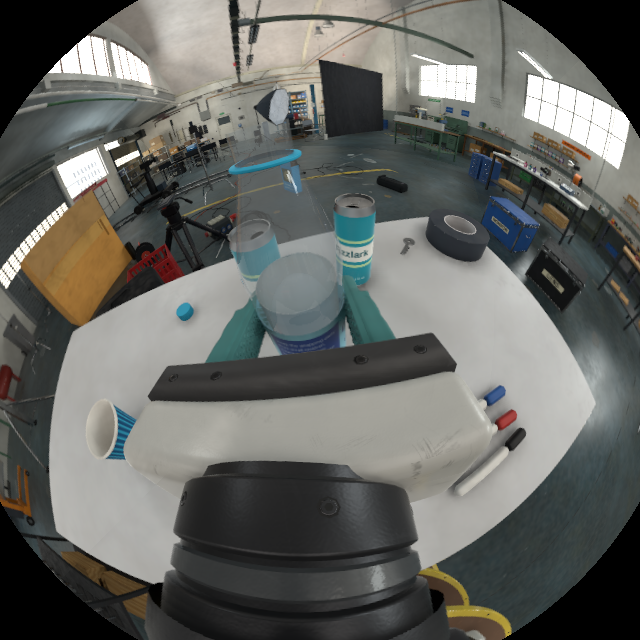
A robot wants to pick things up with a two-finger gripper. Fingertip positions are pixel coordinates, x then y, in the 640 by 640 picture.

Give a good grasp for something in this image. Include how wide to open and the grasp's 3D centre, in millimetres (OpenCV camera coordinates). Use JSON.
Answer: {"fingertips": [[175, 323], [196, 303]], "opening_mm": 56, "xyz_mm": [-252, -12, 367]}

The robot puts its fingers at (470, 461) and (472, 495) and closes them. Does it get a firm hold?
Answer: Yes

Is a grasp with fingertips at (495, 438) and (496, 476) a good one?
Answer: Yes

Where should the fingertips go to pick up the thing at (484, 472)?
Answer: [[485, 450], [496, 471]]

